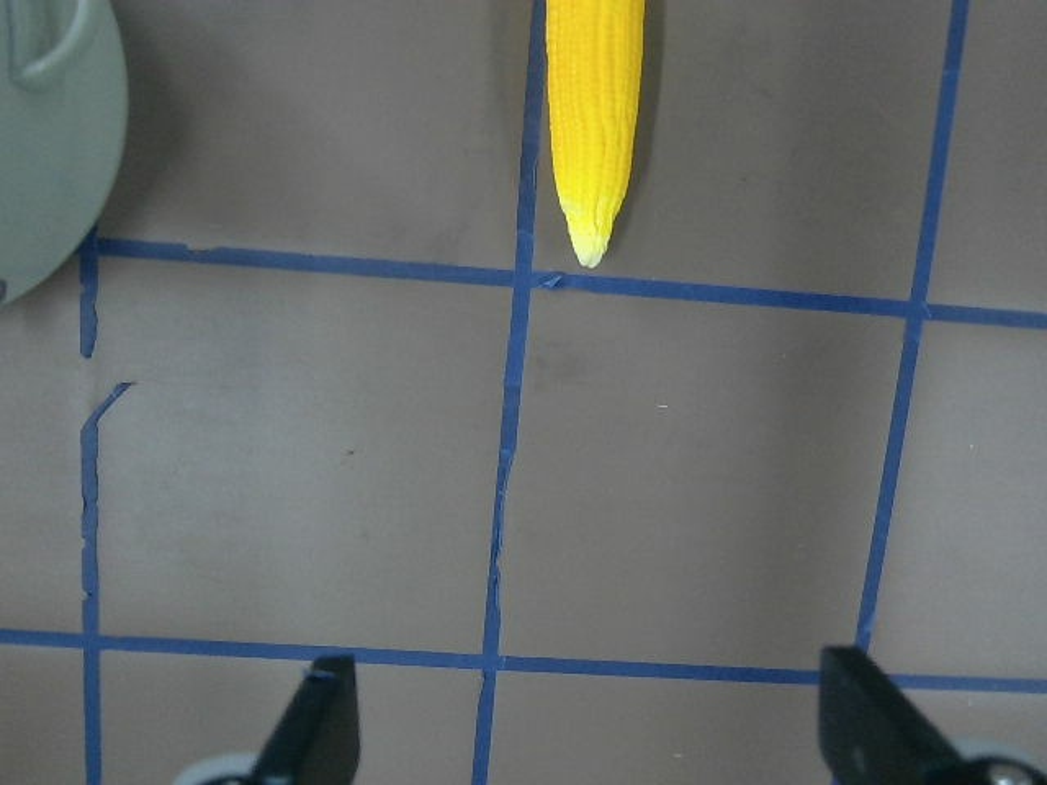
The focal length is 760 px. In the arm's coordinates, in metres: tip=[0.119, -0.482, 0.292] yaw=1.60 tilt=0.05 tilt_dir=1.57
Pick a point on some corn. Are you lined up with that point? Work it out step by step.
Corn: at (593, 115)
Spot straight below the gripper: (524, 440)
Offset right in the image ≈ 0.036 m
Offset up in the image ≈ 0.174 m
Image right, in the arm's axes = (cos(yaw), sin(yaw)) = (cos(1.60), sin(1.60)) = (-0.029, 1.000)
Image up, in the arm's axes = (-sin(yaw), cos(yaw)) = (-1.000, -0.029)
Move = offset right × image right + offset up × image up = 0.036 × (-0.029, 1.000) + 0.174 × (-1.000, -0.029) = (-0.175, 0.031) m
Goal = tip + move = (0.119, -0.482) + (-0.175, 0.031) = (-0.056, -0.451) m
Length of the move = √((-0.175)² + 0.031²) = 0.178 m
Lined up (within 0.02 m)? 0.178 ≥ 0.02, so no
